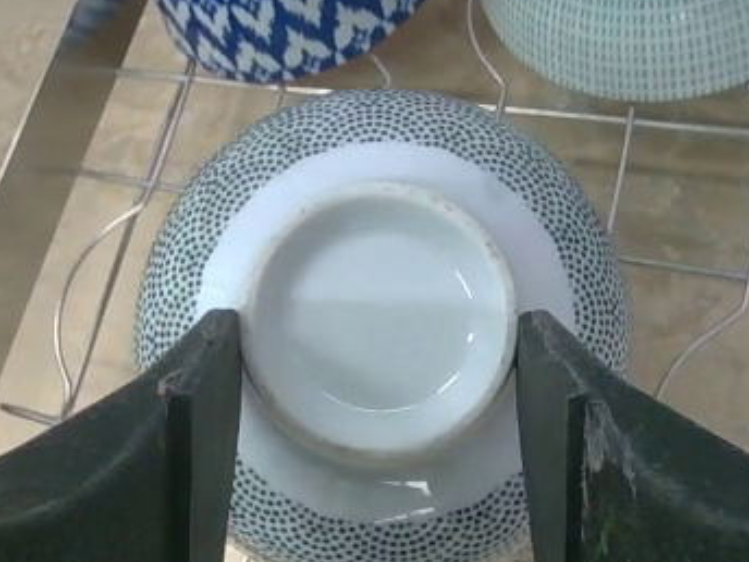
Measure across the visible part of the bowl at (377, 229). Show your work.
Physical size ≈ 9.3 cm
Opposite edges: (251, 553), (493, 117)
Size in the image = √((493 - 251)² + (553 - 117)²) = 499 px
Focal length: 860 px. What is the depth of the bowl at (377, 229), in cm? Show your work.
Depth = focal length · physical size / size in the image = 860 · 9.3 / 499 = 16.0 cm
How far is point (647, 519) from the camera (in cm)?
7.0
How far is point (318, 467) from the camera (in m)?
0.14
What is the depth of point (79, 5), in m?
0.29
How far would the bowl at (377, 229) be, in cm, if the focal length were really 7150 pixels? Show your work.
Depth = focal length · physical size / size in the image = 7150 · 9.3 / 499 = 133.3 cm
